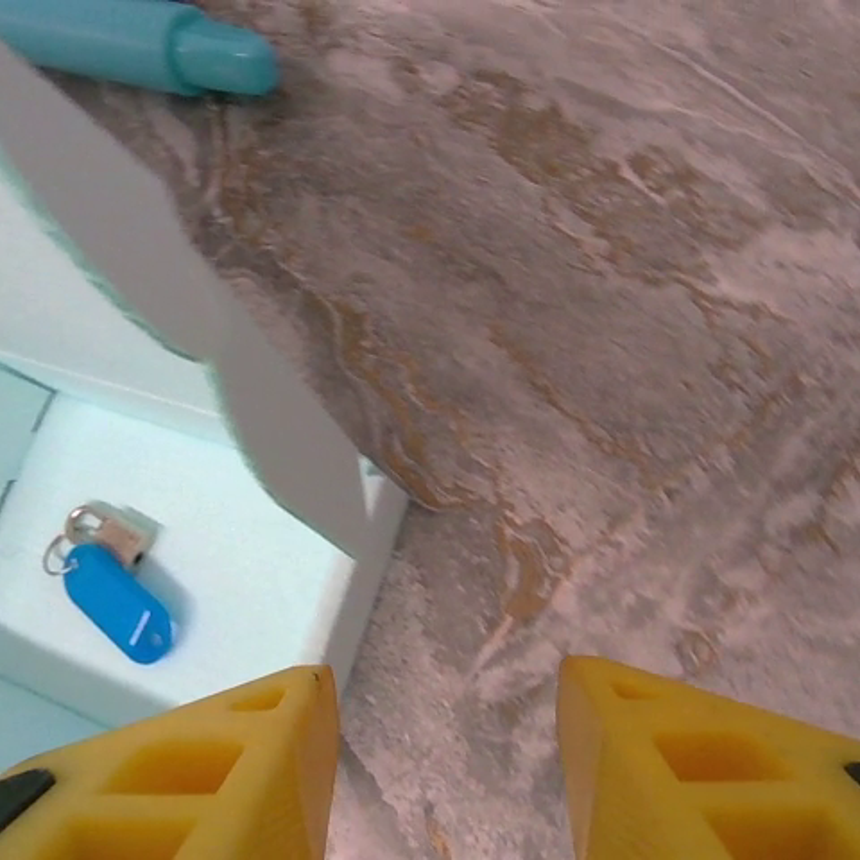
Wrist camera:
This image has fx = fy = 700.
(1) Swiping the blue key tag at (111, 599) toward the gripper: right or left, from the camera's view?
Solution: Right
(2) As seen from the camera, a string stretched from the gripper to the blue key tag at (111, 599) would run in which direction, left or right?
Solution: Left
